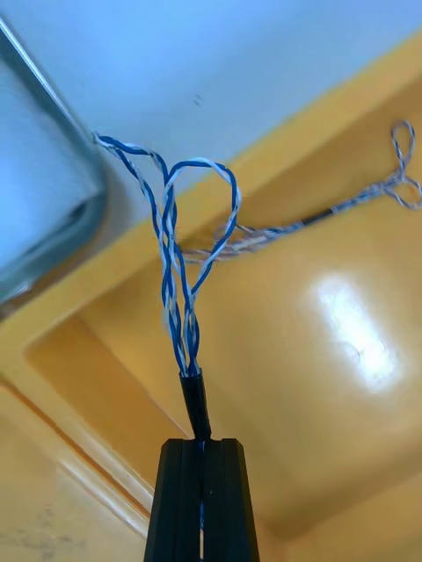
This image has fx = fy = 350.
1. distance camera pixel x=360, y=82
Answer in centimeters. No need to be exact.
16
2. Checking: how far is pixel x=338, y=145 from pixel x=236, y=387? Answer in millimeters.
183
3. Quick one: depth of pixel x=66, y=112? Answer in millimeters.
200
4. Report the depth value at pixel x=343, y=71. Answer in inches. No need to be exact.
8
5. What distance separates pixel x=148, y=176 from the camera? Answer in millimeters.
215
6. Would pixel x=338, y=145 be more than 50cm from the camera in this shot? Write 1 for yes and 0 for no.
0
